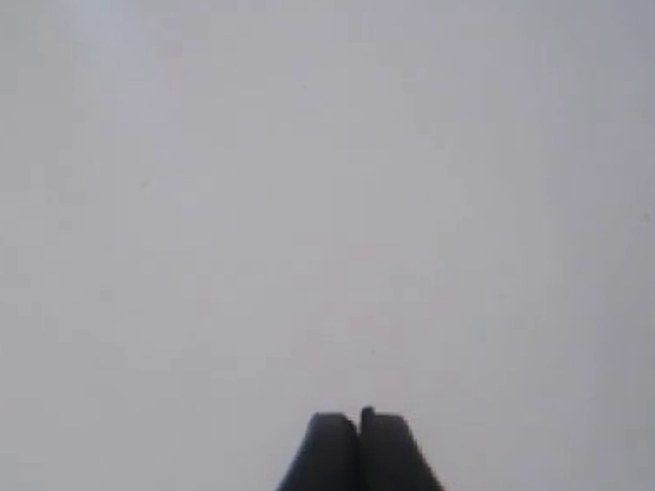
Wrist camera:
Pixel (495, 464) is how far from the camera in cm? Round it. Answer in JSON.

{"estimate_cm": 49}

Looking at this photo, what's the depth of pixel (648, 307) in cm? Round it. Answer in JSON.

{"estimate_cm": 53}

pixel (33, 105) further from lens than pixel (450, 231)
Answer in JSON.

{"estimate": true}

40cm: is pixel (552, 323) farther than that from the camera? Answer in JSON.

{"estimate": true}

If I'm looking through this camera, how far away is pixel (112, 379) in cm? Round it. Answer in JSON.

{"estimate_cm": 56}

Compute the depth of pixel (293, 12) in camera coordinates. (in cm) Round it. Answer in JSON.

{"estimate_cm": 74}

